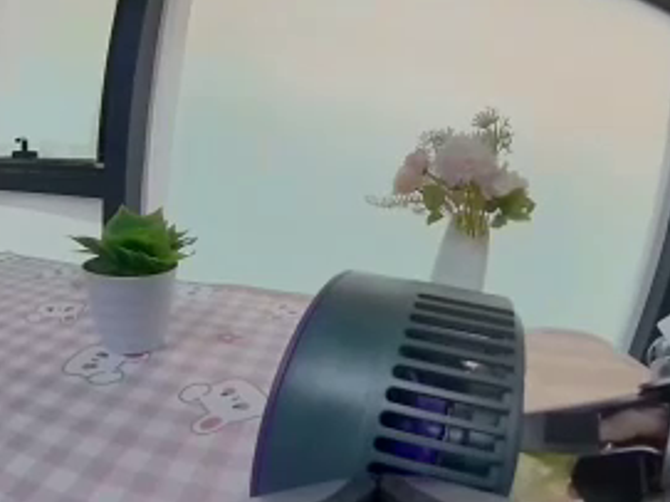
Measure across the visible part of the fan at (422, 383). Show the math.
True size ≈ 8.8 cm
Opposite edges: (273, 383), (522, 383)
Apparent size = 522 - 273 = 249 px
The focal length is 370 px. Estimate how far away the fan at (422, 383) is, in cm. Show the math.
Distance = focal length · true size / apparent size = 370 · 8.8 / 249 = 13.1 cm
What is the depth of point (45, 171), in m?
0.91
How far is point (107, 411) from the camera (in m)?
0.29
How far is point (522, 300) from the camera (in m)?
1.10
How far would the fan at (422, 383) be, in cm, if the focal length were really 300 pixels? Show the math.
Distance = focal length · true size / apparent size = 300 · 8.8 / 249 = 10.6 cm
